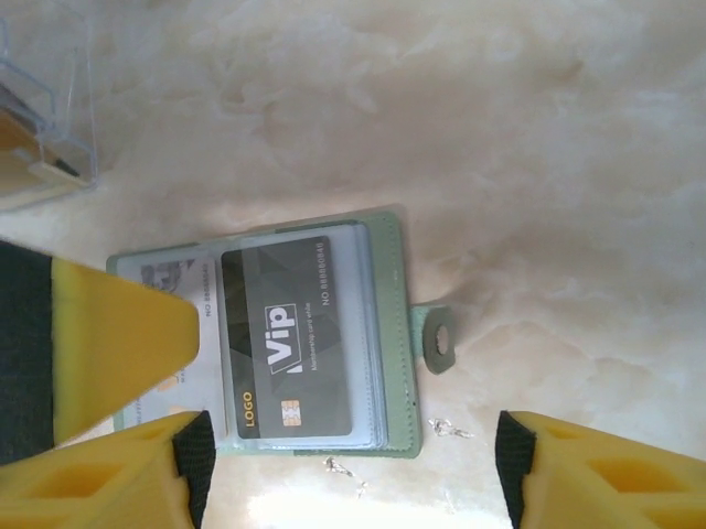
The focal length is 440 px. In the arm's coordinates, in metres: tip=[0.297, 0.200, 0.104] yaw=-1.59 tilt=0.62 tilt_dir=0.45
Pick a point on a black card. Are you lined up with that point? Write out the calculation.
Black card: at (290, 382)
Where the gripper would land if it went straight down: (423, 371)
Offset right in the picture ≈ -0.058 m
Offset up in the picture ≈ -0.006 m
Picture right, in the arm's axes = (cos(yaw), sin(yaw)) = (cos(-1.59), sin(-1.59)) = (-0.019, -1.000)
Picture up, in the arm's axes = (-sin(yaw), cos(yaw)) = (1.000, -0.019)
Move = offset right × picture right + offset up × picture up = -0.058 × (-0.019, -1.000) + (-0.006) × (1.000, -0.019) = (-0.005, 0.058) m
New position = tip + move = (0.297, 0.200) + (-0.005, 0.058) = (0.292, 0.258) m
Length of the move = √((-0.005)² + 0.058²) = 0.058 m
Lined up (within 0.02 m)? 0.058 ≥ 0.02, so no
